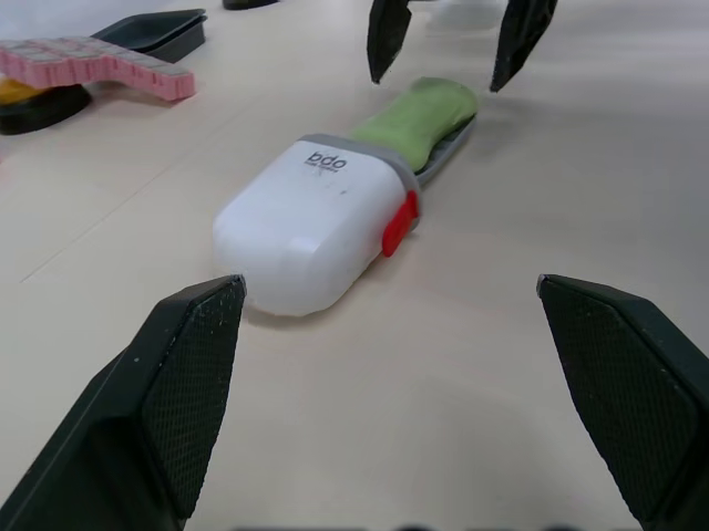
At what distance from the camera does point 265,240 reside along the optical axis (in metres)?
0.159

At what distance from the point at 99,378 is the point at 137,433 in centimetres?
1.0

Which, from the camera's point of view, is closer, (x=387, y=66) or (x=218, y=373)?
(x=218, y=373)

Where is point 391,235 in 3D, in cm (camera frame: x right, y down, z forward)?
(1.4, -1.2, 17.4)

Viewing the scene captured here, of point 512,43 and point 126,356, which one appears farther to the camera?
point 512,43

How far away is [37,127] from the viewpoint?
35.7 cm

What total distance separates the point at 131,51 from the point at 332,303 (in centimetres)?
34.5

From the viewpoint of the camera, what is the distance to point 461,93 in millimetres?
249

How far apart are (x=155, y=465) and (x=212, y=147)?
267 millimetres

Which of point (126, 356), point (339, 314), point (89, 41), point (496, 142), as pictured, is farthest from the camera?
point (89, 41)

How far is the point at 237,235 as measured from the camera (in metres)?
0.164

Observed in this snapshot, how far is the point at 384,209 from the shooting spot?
17.4 cm

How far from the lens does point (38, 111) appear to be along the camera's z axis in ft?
1.159

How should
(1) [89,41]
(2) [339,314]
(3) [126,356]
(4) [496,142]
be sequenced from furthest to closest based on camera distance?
(1) [89,41]
(4) [496,142]
(2) [339,314]
(3) [126,356]

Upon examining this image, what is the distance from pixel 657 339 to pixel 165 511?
0.259 ft

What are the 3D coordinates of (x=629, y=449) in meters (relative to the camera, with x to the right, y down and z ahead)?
(0.044, 0.030, 0.070)

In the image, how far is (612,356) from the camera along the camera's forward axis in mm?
74

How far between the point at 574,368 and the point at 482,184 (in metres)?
0.154

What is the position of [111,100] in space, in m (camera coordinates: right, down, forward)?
(-0.220, -0.148, 0.388)

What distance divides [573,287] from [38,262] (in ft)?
0.827

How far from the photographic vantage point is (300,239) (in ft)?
0.515

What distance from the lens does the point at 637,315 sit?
72mm

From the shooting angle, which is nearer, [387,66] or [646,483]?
[646,483]
